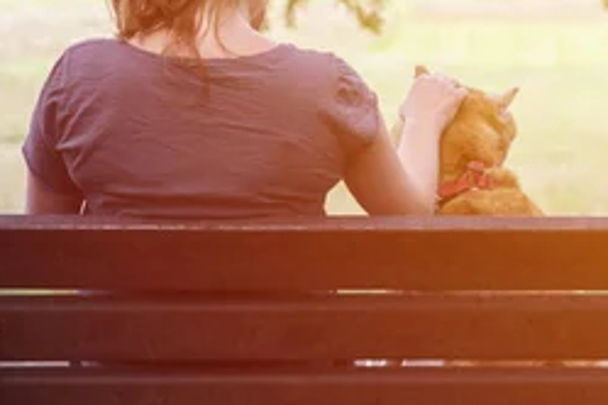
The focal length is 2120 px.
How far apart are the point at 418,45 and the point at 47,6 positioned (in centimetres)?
421

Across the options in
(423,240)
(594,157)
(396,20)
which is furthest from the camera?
(396,20)

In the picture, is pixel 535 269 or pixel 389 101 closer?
pixel 535 269

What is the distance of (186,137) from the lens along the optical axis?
3.83 m

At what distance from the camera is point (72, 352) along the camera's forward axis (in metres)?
3.57

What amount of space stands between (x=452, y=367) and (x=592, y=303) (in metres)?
0.28

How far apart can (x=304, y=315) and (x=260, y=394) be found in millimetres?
154

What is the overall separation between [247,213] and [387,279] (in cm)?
46

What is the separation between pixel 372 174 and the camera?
3910 millimetres

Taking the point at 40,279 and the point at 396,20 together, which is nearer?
the point at 40,279

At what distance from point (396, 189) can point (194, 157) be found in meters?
0.39

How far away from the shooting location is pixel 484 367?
11.7 ft

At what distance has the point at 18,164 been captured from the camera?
18159 mm

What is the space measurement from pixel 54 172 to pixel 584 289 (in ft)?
3.62

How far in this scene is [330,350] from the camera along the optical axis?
139 inches

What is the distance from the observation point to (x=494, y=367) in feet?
11.8

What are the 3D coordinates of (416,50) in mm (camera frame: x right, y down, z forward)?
(1267, -1723, 23981)

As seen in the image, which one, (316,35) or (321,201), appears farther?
(316,35)

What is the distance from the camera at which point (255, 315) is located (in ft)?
11.5

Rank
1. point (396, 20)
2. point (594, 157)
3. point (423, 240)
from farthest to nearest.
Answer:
point (396, 20), point (594, 157), point (423, 240)

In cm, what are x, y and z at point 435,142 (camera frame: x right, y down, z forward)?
(25, -11, 407)

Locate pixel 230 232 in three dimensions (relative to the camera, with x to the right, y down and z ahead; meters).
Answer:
(-0.12, 0.05, 3.48)

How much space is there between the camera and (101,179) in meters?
3.89
